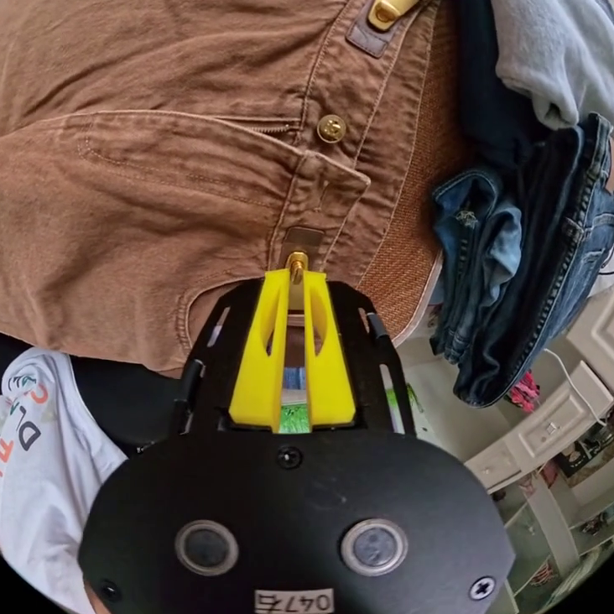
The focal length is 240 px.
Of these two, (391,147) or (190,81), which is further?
(391,147)

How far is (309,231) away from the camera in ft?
0.807

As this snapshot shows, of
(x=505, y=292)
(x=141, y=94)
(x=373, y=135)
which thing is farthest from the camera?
(x=505, y=292)

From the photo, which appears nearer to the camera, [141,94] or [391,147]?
[141,94]

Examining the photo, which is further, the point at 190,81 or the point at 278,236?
the point at 278,236

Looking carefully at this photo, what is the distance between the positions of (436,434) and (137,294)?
7.555ft

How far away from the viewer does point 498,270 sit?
26.6 centimetres

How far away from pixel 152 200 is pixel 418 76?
0.999 feet

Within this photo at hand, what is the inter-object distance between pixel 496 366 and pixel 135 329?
59.7 centimetres

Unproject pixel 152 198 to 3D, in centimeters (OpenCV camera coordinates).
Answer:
(-13.5, -9.0, 16.4)

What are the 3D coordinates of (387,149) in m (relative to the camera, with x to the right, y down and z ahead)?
(0.087, -0.165, 0.206)

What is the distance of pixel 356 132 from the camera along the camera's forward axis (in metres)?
0.189

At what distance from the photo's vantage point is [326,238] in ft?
0.843

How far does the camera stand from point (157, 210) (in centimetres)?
17.5

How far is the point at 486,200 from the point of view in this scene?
0.234 metres

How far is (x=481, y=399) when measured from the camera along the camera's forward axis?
40.0 centimetres

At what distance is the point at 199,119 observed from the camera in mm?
141

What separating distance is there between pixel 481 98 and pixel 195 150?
1.019 feet

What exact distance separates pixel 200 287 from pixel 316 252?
14.4cm

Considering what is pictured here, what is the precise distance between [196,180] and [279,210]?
0.274 feet

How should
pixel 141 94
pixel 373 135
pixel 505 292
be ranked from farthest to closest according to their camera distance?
pixel 505 292, pixel 373 135, pixel 141 94

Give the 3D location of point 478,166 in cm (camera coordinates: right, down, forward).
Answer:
(21.9, -17.0, 21.5)

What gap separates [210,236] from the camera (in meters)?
0.219
